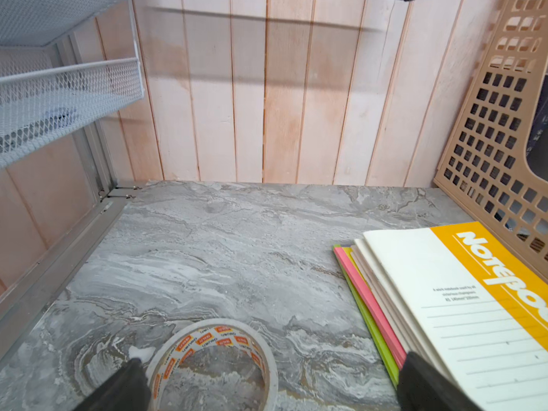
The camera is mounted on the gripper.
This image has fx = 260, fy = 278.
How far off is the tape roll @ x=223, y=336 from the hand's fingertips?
Approx. 13.4 centimeters

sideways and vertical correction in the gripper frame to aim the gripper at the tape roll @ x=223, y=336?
Left by 4.2 centimeters; down by 9.1 centimeters

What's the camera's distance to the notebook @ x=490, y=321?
Approx. 20.2 centimeters

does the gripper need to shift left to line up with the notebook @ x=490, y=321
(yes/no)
No

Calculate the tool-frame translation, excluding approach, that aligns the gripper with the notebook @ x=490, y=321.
Right by 17.0 centimeters; down by 7.1 centimeters

